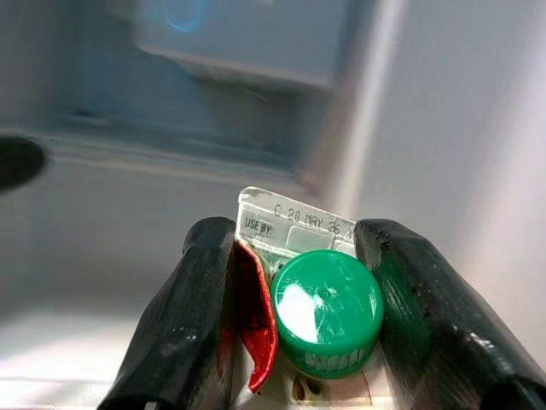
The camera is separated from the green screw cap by 2.8 inches.
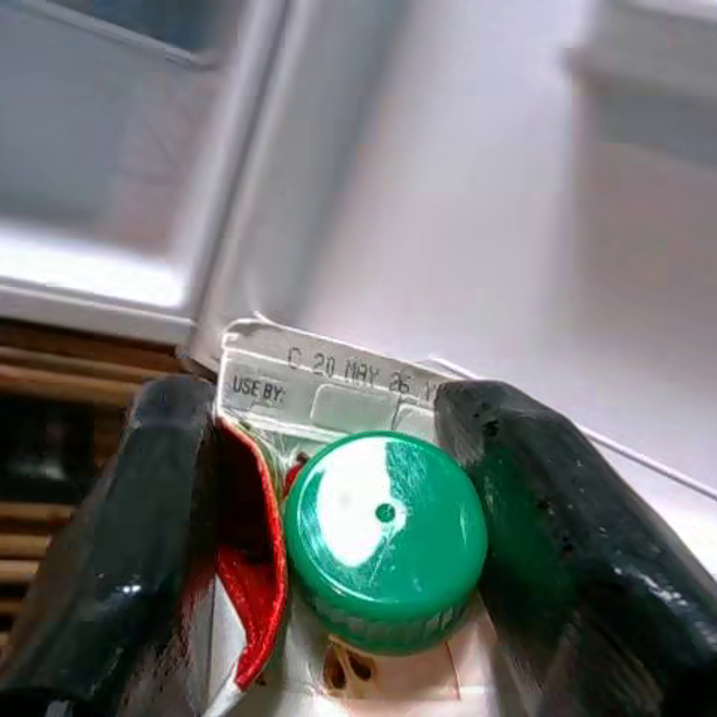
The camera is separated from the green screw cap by 3.0 inches.
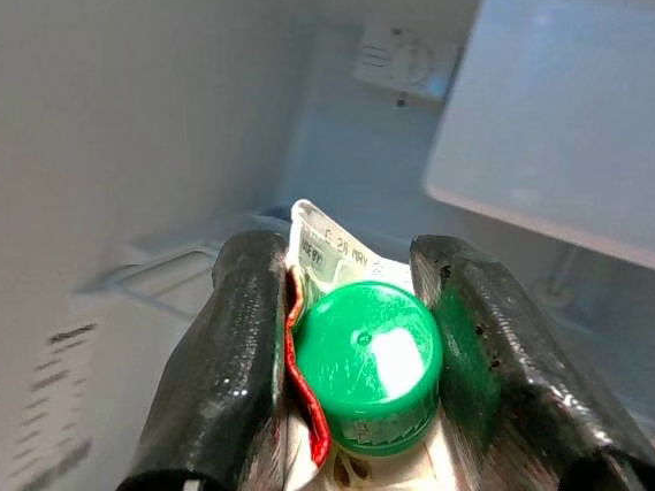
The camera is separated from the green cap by 3.0 inches.
